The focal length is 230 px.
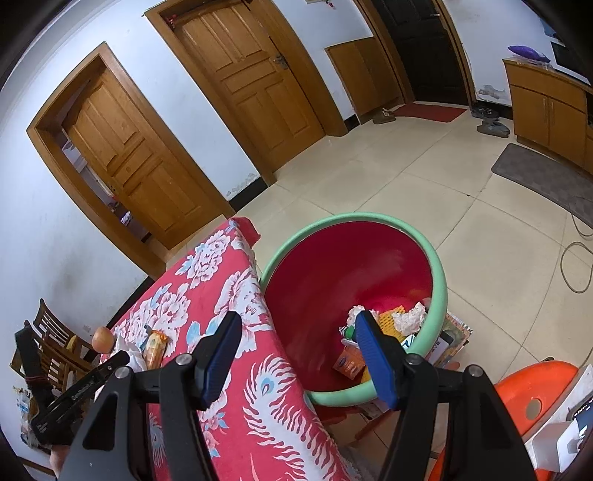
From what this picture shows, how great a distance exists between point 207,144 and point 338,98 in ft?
4.243

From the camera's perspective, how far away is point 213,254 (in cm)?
40.3

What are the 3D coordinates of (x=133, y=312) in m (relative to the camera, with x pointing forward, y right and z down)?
(0.449, -0.409, 0.139)

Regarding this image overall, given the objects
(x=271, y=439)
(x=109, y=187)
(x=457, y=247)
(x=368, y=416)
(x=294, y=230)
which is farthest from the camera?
(x=109, y=187)

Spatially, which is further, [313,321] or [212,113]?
[212,113]

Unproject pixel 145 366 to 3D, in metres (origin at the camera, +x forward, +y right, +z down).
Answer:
(0.238, -0.211, 0.152)

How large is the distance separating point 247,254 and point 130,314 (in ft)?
1.267

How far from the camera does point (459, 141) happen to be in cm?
111.4

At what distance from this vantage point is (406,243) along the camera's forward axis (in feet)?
0.854

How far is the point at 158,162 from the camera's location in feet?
5.154

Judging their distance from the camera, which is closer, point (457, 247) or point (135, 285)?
point (457, 247)

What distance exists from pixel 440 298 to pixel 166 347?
369 mm

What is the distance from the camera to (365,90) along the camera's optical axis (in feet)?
5.833

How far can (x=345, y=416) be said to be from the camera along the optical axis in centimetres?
29.8

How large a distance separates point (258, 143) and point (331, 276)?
6.195 ft

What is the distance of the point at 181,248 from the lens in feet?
6.632

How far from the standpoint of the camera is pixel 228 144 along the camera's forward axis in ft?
5.161

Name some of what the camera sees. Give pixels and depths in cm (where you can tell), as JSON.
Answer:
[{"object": "orange plastic stool", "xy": [534, 385]}, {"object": "orange box", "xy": [348, 365], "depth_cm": 38.2}, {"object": "cabinet", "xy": [545, 107]}, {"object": "wooden chair", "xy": [56, 333]}]
